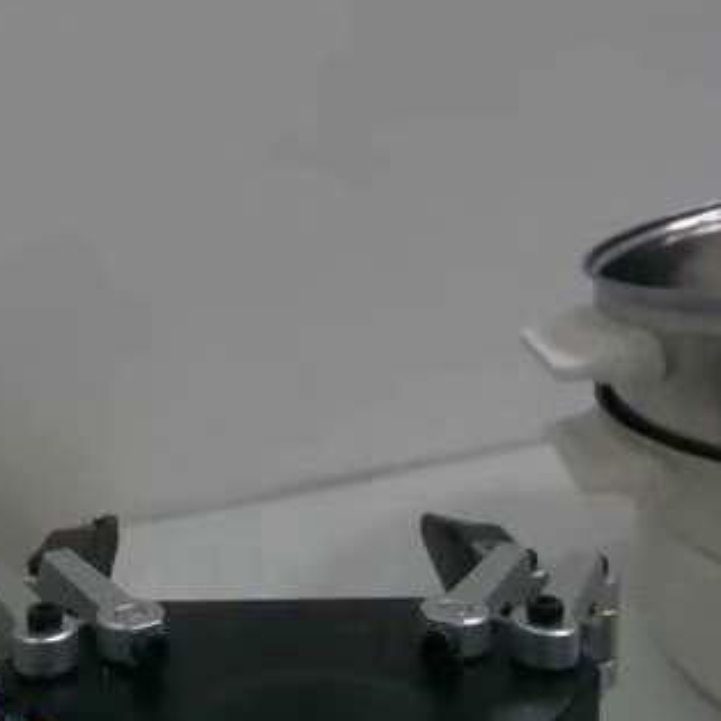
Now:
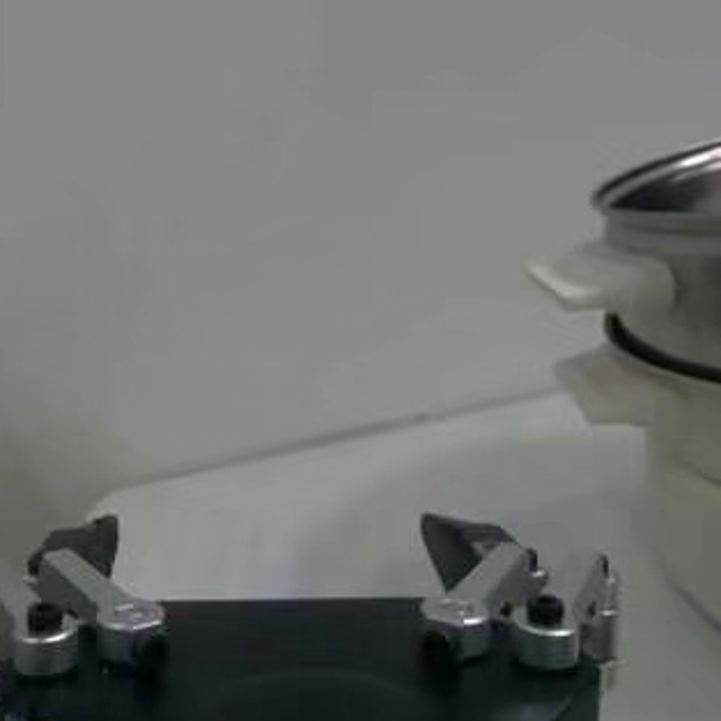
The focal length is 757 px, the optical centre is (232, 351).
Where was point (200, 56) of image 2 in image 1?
[199, 103]
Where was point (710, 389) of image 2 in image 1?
[701, 464]
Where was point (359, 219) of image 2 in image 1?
[353, 266]
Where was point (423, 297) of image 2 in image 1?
[416, 345]
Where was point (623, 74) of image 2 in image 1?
[615, 131]
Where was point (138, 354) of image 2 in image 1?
[130, 396]
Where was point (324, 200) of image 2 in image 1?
[319, 247]
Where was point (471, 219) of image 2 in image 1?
[465, 269]
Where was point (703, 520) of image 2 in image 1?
[694, 591]
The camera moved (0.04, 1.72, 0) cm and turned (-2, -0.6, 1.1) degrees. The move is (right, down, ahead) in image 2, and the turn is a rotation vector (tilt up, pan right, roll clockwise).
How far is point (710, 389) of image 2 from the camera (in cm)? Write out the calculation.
In image 1: (701, 464)
Lens distortion: small
Corrected for the turn = (701, 464) rotated by (2, 0.6, -1.1) degrees = (712, 429)
Disparity in y = 429 - 389 = 40 px
Pixels from centre = 429 - 351 = 78 px
Depth = (focal length · move down - pixels from centre · move ahead) / disparity = (757 · 1.72 - 78 · 0) / 40 = (1302.04 - 0) / 40 = 1302.04 / 40 = 32.6 cm
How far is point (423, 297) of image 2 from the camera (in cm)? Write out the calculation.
In image 1: (416, 345)
Lens distortion: small
Corrected for the turn = (416, 345) rotated by (2, 0.6, -1.1) degrees = (424, 315)
Disparity in y = 315 - 297 = 18 px
Pixels from centre = 315 - 351 = -36 px
Depth = (focal length · move down - pixels from centre · move ahead) / disparity = (757 · 1.72 - (-36) · 0) / 18 = (1302.04 - 0) / 18 = 1302.04 / 18 = 72.3 cm
